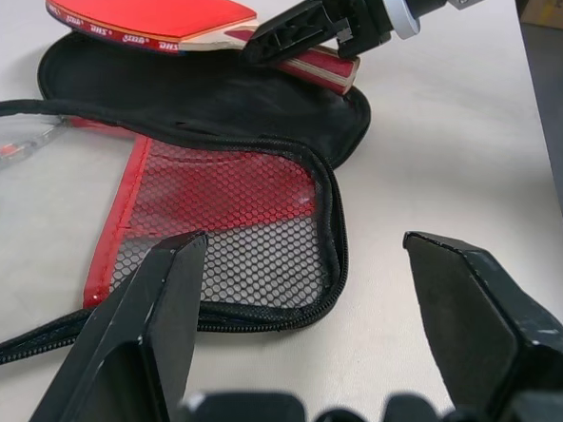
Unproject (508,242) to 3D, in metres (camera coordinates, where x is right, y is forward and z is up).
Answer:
(0.127, 0.209, -0.018)

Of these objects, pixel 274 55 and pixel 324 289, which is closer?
pixel 324 289

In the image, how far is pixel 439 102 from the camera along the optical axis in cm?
30.8

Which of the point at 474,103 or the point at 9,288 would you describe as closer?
the point at 9,288

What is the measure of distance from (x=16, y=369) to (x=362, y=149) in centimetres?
22.5

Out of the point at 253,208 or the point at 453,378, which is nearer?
the point at 453,378

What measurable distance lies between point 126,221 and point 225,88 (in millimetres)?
142

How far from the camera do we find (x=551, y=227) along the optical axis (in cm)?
21.8

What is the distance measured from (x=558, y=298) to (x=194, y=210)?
0.629ft

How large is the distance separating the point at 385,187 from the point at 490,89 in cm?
17.5

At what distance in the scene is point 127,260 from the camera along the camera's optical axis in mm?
182

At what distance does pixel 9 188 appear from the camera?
22.0 centimetres

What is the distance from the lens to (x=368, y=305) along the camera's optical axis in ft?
0.584

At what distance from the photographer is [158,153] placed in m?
0.230

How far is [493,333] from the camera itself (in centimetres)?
6.6

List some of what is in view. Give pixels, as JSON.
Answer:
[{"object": "mesh pocket", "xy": [239, 210]}]

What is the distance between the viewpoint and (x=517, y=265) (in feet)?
0.651

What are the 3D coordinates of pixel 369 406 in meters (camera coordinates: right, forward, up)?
(0.035, 0.148, -0.078)
